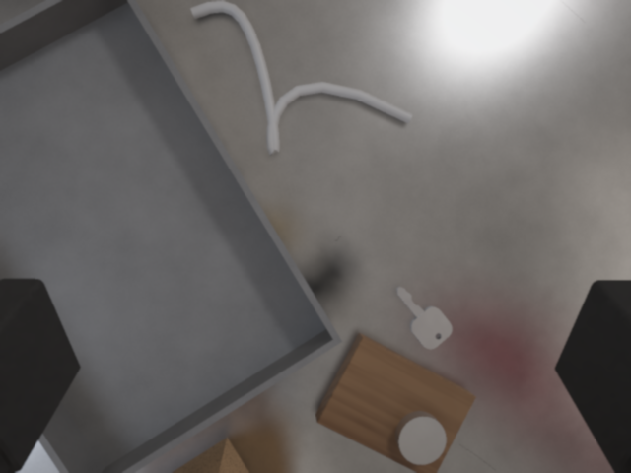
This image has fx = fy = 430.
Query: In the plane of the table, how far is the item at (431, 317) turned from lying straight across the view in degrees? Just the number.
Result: 51
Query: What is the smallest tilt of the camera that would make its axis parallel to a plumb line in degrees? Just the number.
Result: 6
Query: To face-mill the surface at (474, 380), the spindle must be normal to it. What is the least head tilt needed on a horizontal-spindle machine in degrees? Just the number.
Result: 90
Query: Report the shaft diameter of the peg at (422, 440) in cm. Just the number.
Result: 2.9
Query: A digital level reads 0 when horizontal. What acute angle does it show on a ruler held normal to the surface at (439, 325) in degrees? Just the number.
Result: 90
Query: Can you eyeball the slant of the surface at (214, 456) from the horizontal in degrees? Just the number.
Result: 90
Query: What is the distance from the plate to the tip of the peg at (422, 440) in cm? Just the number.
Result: 0.8
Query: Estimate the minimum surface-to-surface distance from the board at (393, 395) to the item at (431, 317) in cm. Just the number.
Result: 1.2
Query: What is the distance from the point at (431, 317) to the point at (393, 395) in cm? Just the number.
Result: 5.4
